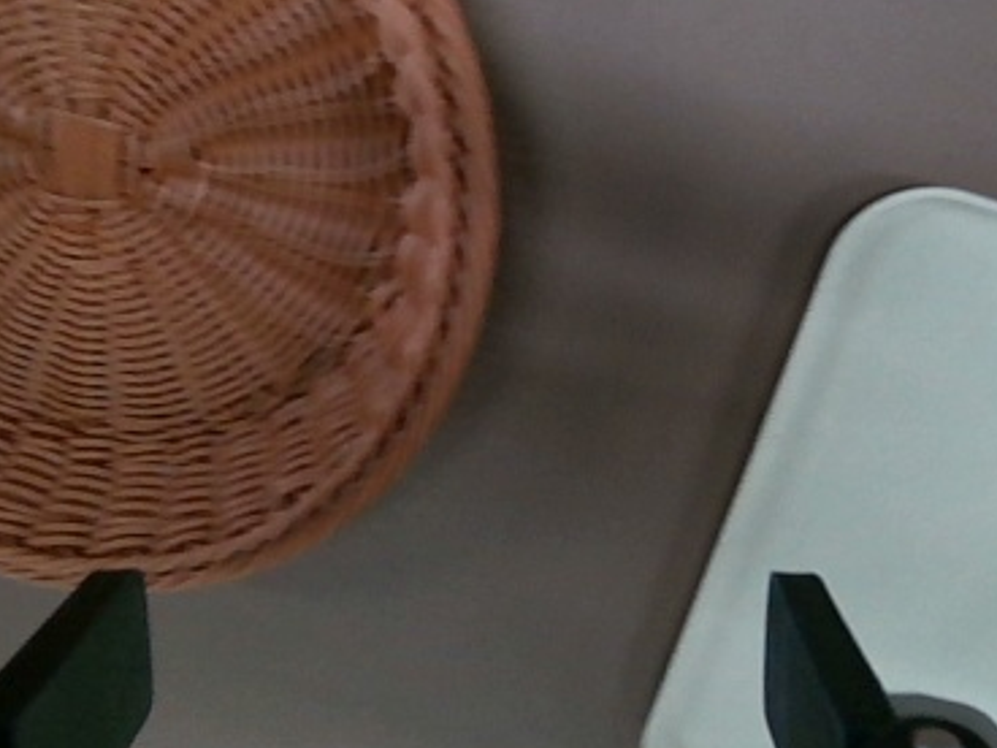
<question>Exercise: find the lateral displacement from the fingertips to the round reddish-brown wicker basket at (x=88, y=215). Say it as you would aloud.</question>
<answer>Left: six inches</answer>
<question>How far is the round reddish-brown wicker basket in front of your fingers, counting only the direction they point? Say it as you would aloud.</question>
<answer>Nine inches</answer>
